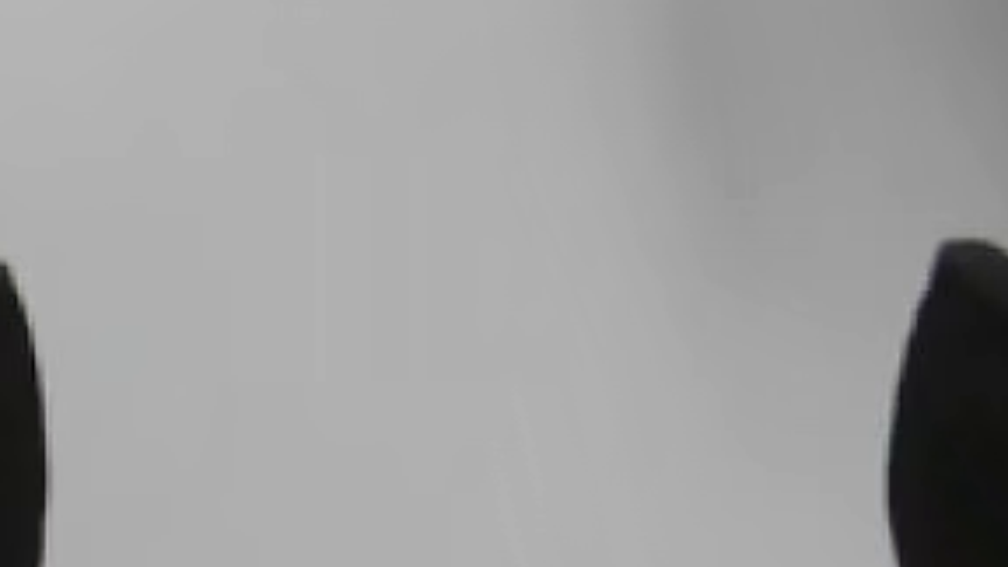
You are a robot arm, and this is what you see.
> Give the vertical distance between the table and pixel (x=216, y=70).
About 0.0 in
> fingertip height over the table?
About 8.4 in
